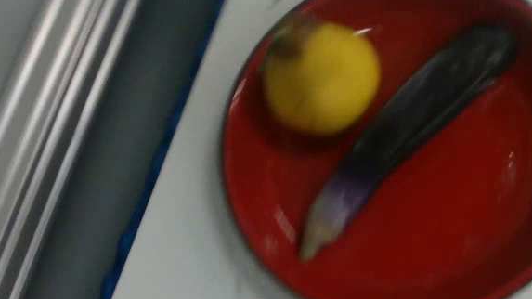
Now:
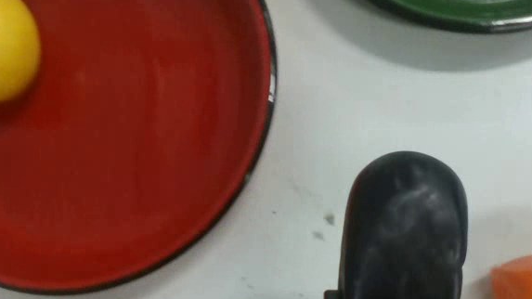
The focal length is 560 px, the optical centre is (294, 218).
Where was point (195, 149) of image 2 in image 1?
[485, 218]
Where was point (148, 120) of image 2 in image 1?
[445, 180]
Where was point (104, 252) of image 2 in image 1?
[381, 284]
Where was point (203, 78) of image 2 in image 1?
[507, 158]
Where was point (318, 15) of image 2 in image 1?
out of view
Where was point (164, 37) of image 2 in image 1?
[480, 114]
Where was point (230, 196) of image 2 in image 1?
[528, 274]
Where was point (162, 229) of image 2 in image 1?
[439, 280]
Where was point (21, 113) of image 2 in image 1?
[336, 145]
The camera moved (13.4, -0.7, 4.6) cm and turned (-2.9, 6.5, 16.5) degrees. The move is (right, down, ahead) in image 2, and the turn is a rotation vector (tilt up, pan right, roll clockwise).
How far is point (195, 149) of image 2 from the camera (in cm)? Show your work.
Match in image 1: (485, 218)
Lens distortion: small
With the camera's turn undone = (485, 218) rotated by (2.9, -6.5, -16.5) degrees = (406, 147)
Parallax in x = 406 − 195 = 211 px
Pixels from centre = 406 − 294 = 112 px
Depth = (focal length × move right − pixels from centre × move ahead) ÷ parallax = (560 × 13.4 − 112 × 4.6) ÷ 211 = (7504 − 515.2) ÷ 211 = 6988.8 ÷ 211 = 33.1 cm
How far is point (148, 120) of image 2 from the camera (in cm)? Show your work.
Match in image 1: (445, 180)
Lens distortion: small
With the camera's turn undone = (445, 180) rotated by (2.9, -6.5, -16.5) degrees = (360, 121)
Parallax in x = 360 − 148 = 212 px
Pixels from centre = 360 − 294 = 66 px
Depth = (focal length × move right − pixels from centre × move ahead) ÷ parallax = (560 × 13.4 − 66 × 4.6) ÷ 212 = (7504 − 303.6) ÷ 212 = 7200.4 ÷ 212 = 34.0 cm
